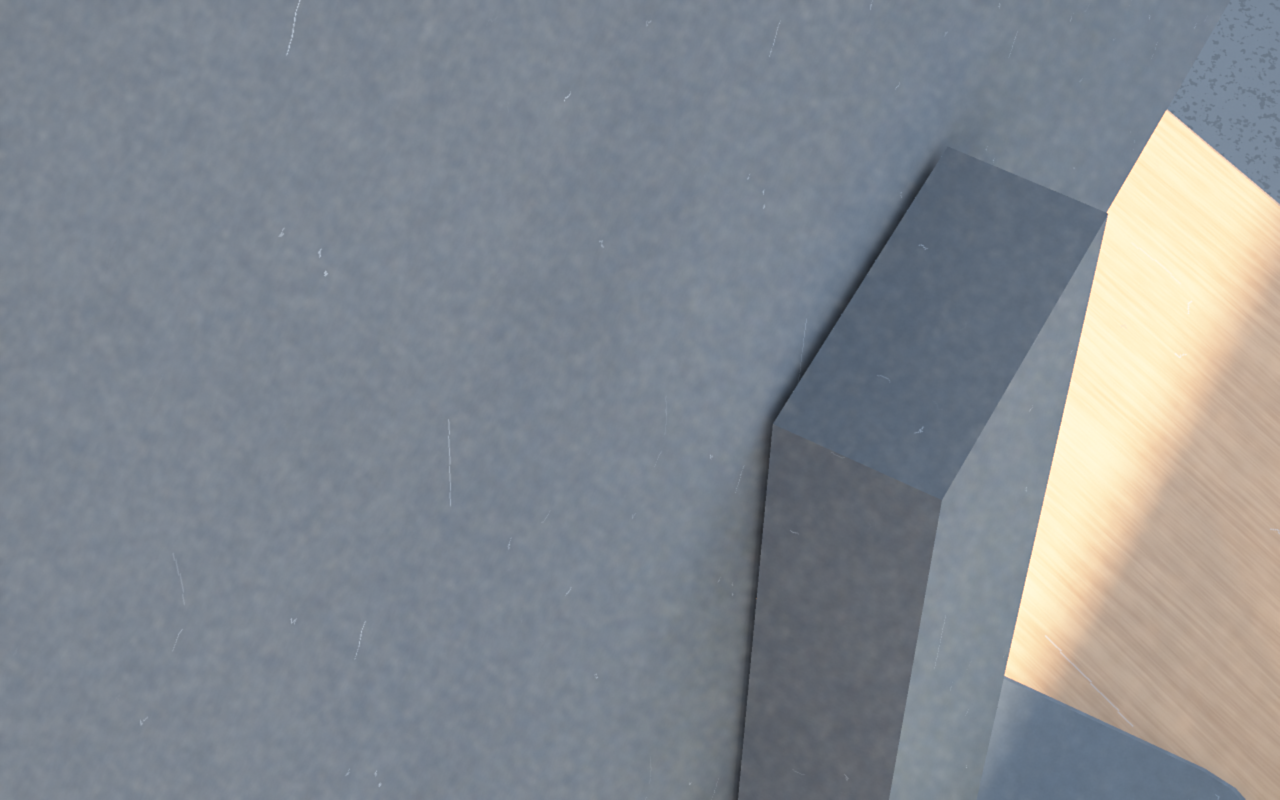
Operator: Camera distance of the spot at (x=654, y=700)? (in mm) Leave out the unit.
Robot: 431
Operator: What is the direct line distance between the spot at (x=654, y=700) and the spot at (x=42, y=515)? (in mm) Leave out the unit.
Robot: 211
Operator: Roughly how far is the spot at (x=100, y=162) from the spot at (x=1140, y=773) in the actual scene? (in mm) Leave out the unit.
Robot: 515
